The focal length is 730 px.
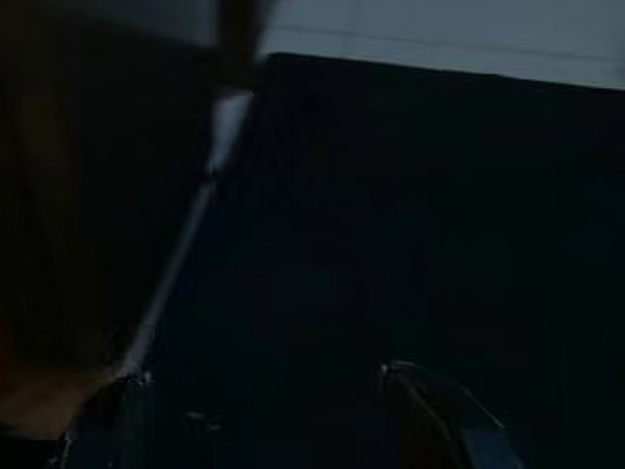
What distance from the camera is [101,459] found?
0.259 ft

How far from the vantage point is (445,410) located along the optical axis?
0.091 m

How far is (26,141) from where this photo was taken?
70.8 centimetres

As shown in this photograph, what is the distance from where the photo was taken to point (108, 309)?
2.954ft

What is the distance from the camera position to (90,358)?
3.035 ft

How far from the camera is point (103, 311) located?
880 millimetres

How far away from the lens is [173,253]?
44.97 inches

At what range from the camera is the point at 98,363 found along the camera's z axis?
3.117ft
